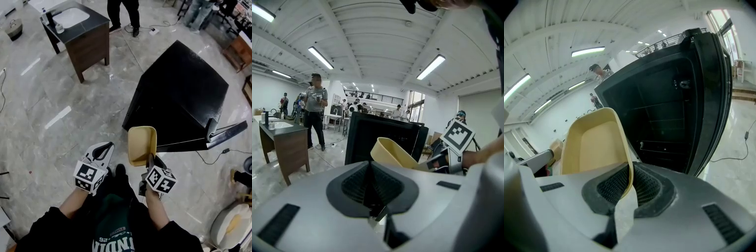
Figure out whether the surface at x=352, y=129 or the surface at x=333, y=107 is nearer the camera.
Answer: the surface at x=352, y=129
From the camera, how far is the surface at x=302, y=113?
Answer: about 2.78 m
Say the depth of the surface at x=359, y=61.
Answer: about 2.07 m
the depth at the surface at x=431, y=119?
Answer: about 3.58 m
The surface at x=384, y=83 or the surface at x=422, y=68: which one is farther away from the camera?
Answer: the surface at x=384, y=83
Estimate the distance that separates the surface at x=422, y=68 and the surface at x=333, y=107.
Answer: about 4.10 m
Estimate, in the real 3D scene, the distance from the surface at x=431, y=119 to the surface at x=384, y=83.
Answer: about 2.98 m
